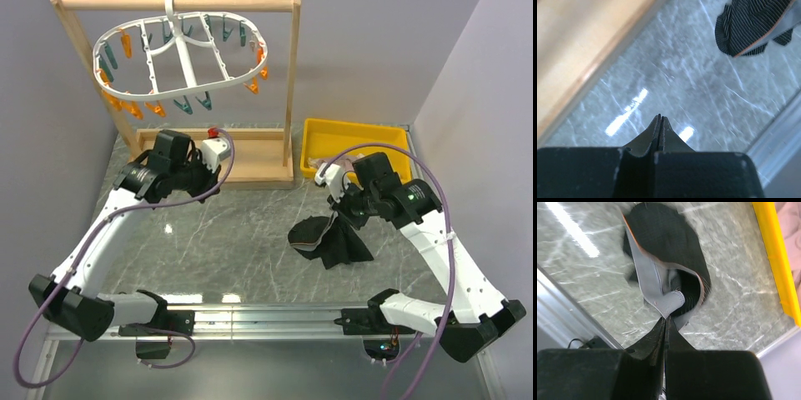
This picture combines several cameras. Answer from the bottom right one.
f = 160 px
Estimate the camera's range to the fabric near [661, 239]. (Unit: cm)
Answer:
29 cm.
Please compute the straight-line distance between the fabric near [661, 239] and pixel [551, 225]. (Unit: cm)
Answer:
21 cm.
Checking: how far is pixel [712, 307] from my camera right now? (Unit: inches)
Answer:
16 in.
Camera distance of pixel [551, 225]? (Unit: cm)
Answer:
30 cm.
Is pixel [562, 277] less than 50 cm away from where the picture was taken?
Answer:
Yes.
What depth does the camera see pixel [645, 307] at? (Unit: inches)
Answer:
15 in.
